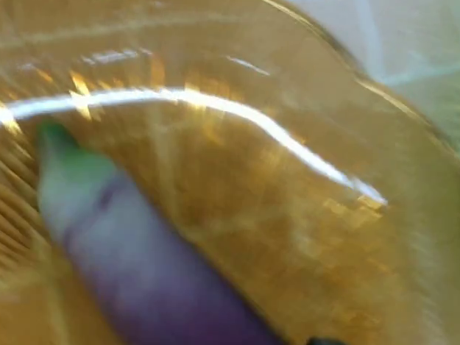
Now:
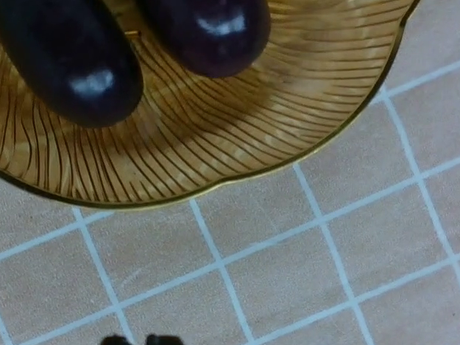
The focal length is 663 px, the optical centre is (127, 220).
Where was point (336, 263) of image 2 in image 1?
out of view
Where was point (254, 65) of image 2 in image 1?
out of view
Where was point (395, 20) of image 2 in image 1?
out of view
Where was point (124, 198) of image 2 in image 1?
out of view
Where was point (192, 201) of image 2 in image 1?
out of view
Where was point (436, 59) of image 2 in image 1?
out of view
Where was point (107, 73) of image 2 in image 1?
out of view
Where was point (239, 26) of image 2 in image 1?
out of view
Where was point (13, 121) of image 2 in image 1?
out of view
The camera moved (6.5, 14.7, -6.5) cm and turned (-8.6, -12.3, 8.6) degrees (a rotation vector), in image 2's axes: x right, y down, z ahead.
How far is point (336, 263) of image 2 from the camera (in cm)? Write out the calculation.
Same point in image 1: out of view, so can't triangulate
Estimated depth ≈ 29.1 cm
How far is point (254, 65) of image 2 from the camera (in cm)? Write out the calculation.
Same point in image 1: out of view, so can't triangulate
Estimated depth ≈ 28.2 cm
